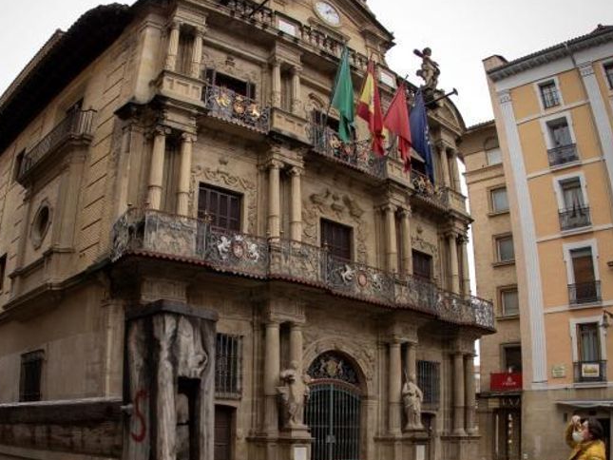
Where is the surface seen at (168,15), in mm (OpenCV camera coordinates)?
(-3689, -5739, 17356)

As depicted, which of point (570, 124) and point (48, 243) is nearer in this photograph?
point (570, 124)

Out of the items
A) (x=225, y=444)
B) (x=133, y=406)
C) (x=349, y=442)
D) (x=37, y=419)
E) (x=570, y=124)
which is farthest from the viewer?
(x=349, y=442)

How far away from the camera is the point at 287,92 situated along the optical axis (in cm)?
1947

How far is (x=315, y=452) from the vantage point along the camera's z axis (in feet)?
56.9

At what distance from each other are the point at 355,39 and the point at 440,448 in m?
14.1

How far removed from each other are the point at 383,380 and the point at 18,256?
11.7 metres

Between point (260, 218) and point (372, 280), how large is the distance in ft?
12.8

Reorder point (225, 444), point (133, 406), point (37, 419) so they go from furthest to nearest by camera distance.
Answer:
point (225, 444)
point (37, 419)
point (133, 406)

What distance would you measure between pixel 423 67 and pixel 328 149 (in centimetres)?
604

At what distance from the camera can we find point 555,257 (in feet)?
20.6

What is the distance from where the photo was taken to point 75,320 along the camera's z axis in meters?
16.1

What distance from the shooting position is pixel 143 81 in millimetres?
16726

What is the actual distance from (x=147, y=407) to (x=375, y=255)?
18.4 meters

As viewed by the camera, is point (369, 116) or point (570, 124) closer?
point (570, 124)

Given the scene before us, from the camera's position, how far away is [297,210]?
18.0 metres

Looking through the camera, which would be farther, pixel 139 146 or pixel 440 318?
pixel 440 318

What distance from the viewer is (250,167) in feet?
59.1

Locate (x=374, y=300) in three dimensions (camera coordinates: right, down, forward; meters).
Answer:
(1.93, 2.00, 18.68)

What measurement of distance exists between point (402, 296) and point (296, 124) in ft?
19.9

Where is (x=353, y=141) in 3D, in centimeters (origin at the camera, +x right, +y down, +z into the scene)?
(145, -279, 2074)

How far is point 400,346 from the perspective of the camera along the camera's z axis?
65.6 feet

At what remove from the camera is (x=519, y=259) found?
6263 millimetres
